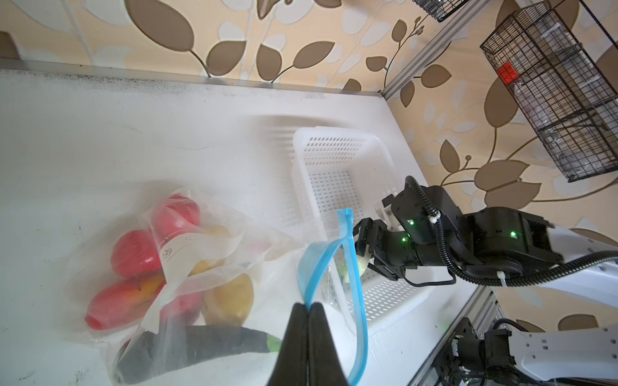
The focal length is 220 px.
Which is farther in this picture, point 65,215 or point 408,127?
point 408,127

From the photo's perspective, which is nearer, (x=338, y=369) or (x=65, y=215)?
(x=338, y=369)

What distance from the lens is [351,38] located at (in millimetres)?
563

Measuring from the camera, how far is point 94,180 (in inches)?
12.25

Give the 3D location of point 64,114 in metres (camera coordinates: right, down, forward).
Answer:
(-0.368, -0.111, 0.323)

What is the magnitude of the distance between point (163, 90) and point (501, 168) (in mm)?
906

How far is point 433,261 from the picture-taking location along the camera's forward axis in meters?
0.310

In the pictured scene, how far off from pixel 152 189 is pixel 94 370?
8.65 inches

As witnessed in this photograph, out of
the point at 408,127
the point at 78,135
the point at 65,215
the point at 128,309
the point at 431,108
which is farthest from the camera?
the point at 408,127

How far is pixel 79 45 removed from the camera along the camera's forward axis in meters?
0.348

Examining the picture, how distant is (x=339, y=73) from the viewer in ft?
2.200

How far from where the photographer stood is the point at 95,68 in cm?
37.4

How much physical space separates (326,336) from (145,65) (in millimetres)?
545

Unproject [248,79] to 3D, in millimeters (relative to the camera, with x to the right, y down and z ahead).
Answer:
(-152, -268, 545)

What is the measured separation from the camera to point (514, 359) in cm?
40.2

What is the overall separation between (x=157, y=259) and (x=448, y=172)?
86.6 centimetres

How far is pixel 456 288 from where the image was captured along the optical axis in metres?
0.632

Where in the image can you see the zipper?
[348,254]
